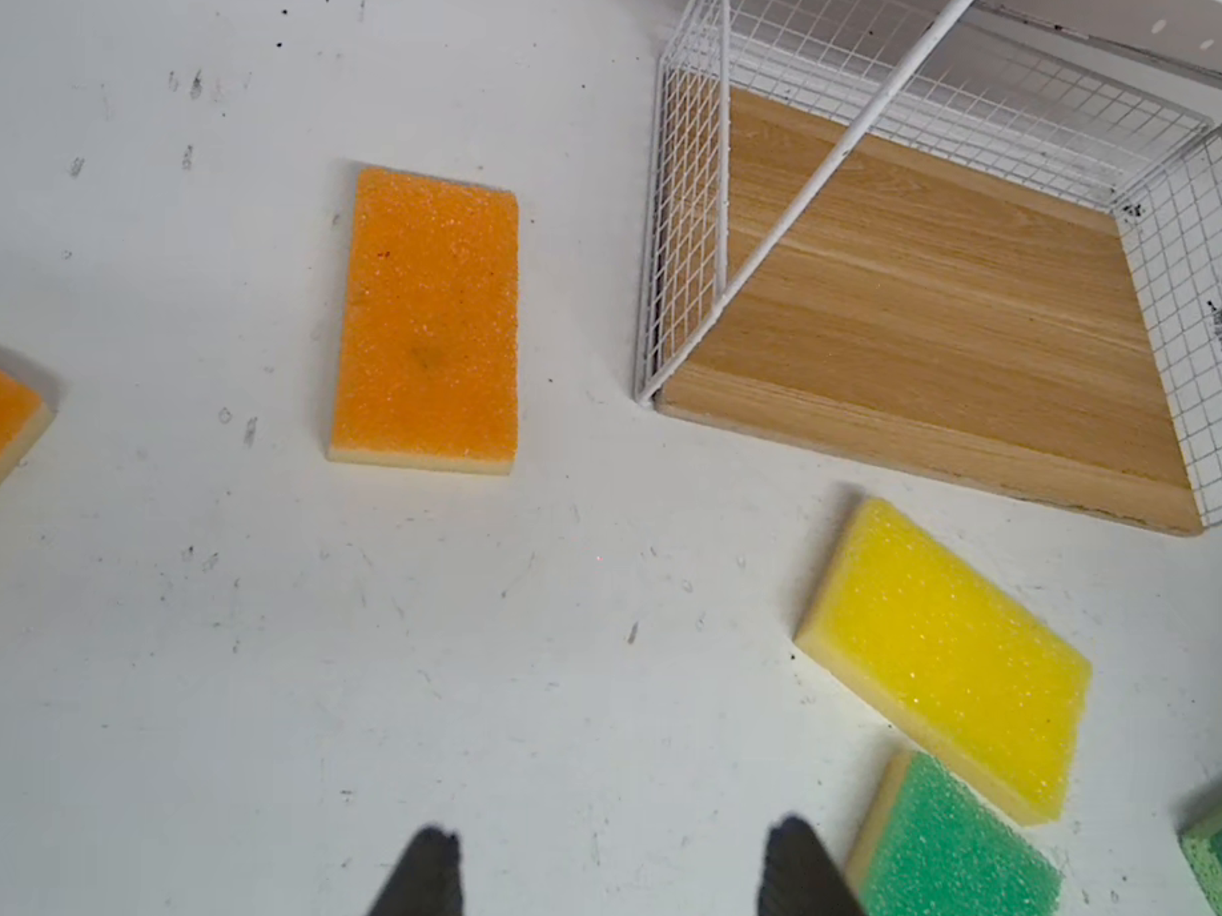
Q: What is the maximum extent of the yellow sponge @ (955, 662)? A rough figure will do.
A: 12 centimeters
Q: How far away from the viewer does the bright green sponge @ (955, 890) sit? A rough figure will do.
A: 32 centimeters
